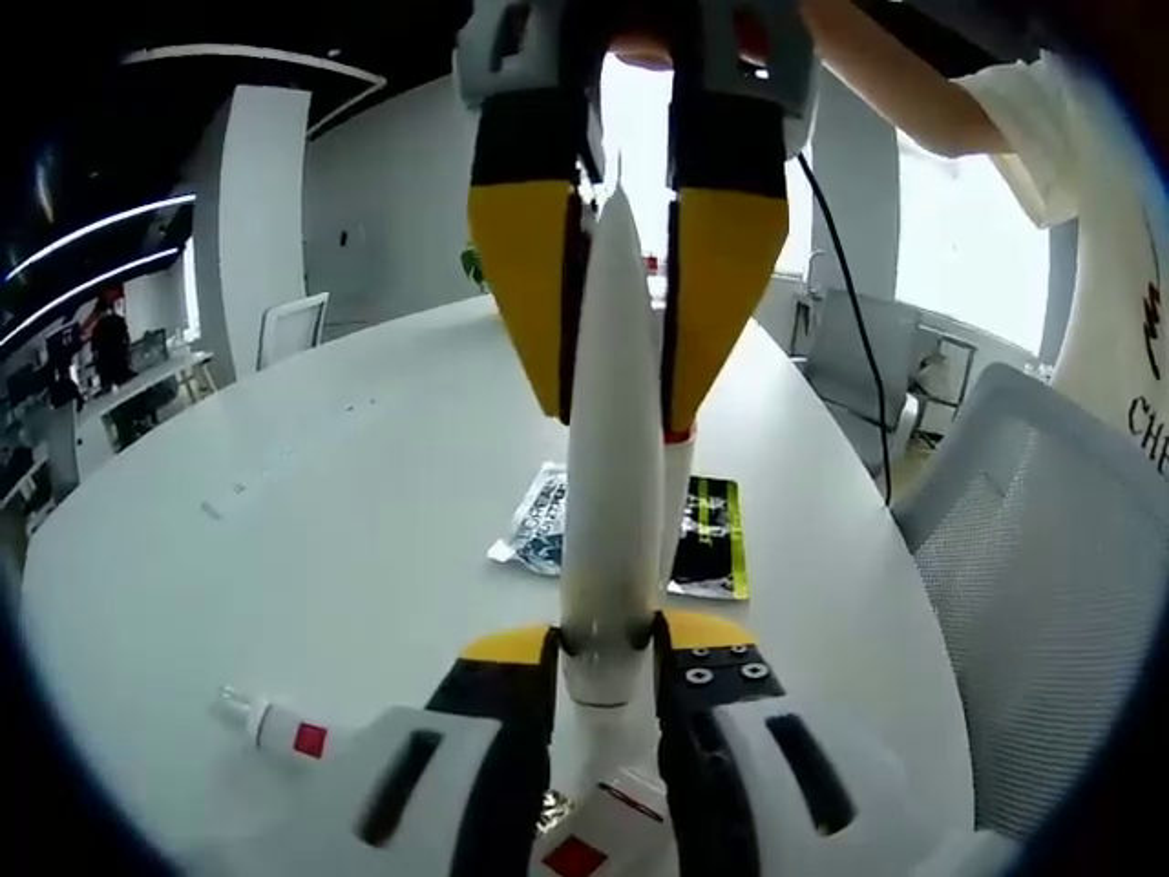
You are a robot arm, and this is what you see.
Q: How wide does the hand have to open to take the white squeeze tube at (610, 570)?
A: Around 19 millimetres across.
Q: Depth to the white squeeze tube at (610, 570), please.
A: About 86 millimetres from the camera.
